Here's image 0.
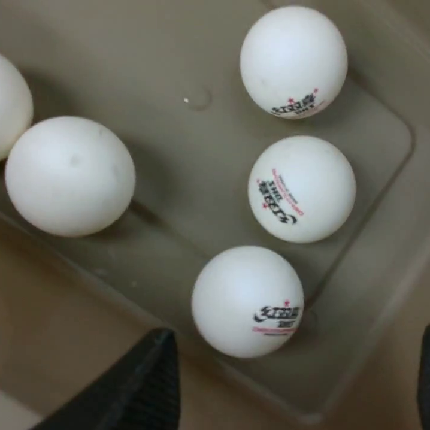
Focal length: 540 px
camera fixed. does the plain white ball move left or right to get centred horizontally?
left

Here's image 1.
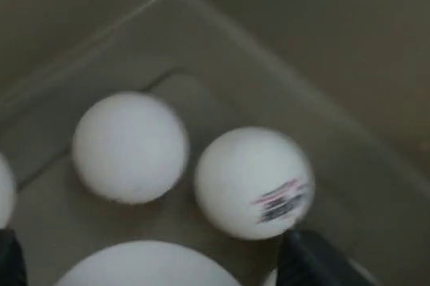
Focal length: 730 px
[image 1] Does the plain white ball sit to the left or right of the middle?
left

